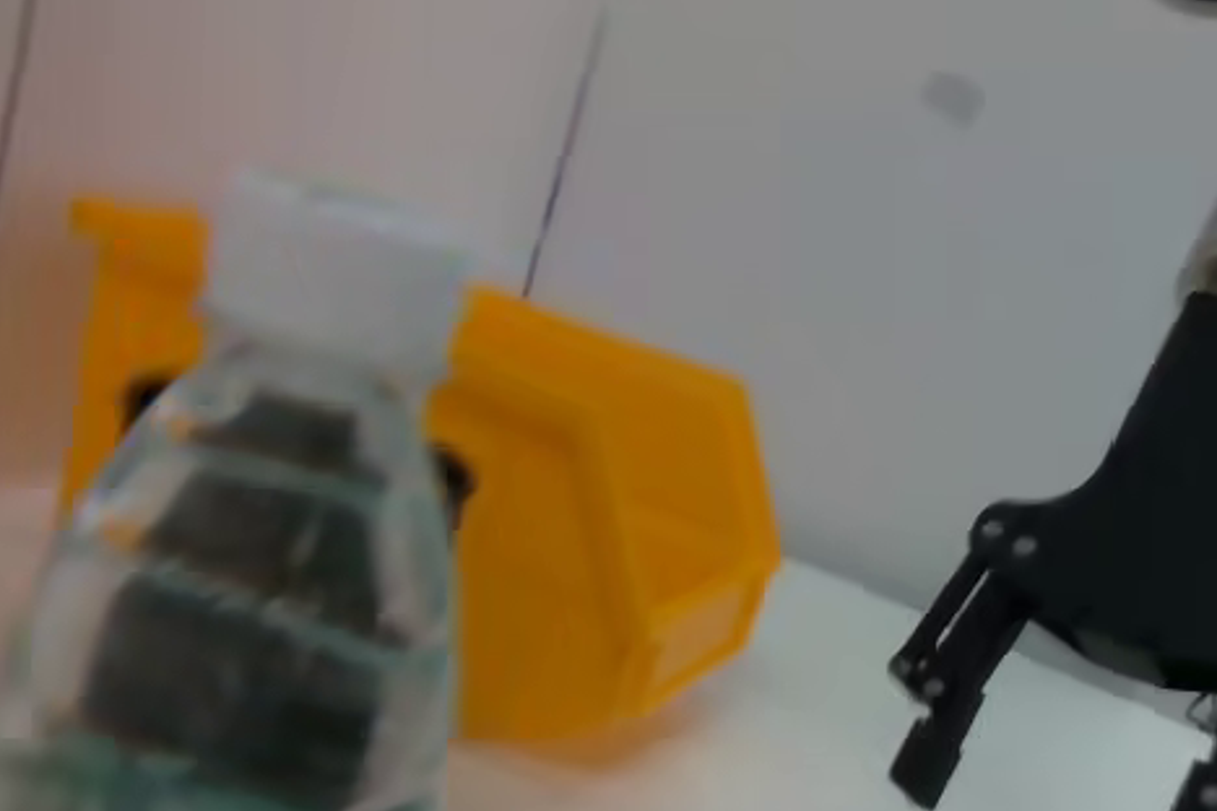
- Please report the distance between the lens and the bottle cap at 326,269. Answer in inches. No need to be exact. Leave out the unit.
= 8
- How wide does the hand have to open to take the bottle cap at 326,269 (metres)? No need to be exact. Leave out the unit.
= 0.02
